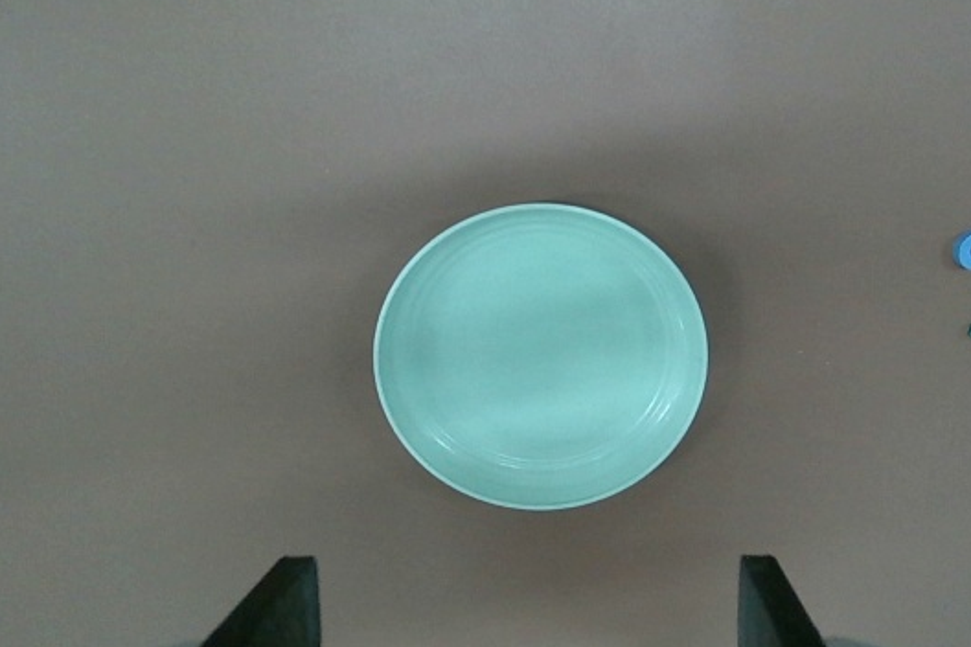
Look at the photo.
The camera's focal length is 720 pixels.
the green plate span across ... 19.7 cm
